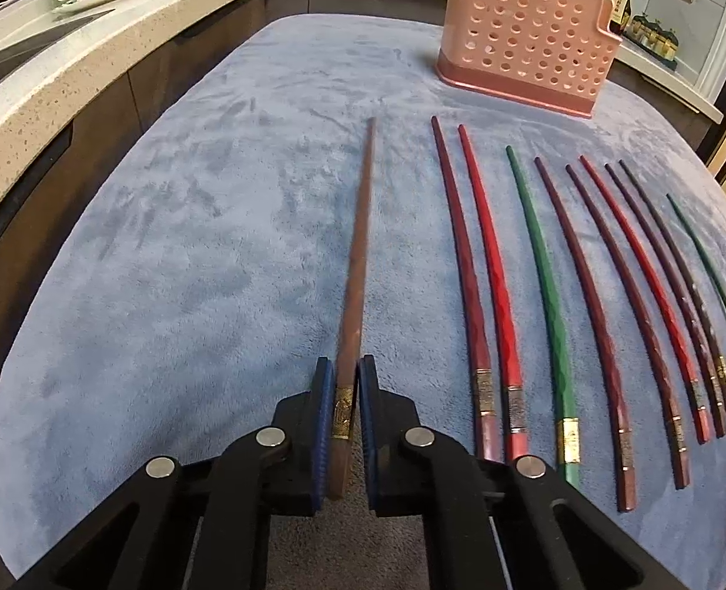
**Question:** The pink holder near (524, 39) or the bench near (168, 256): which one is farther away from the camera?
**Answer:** I think the pink holder.

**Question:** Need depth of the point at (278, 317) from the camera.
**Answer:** About 14.9 cm.

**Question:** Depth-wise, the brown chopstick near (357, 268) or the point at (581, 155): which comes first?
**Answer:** It's the brown chopstick near (357, 268).

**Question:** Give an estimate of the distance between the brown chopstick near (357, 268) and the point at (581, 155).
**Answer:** They're about 23.2 cm apart.

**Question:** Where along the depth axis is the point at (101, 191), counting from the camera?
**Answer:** It's 18.2 cm away.

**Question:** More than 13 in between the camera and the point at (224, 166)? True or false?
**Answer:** False

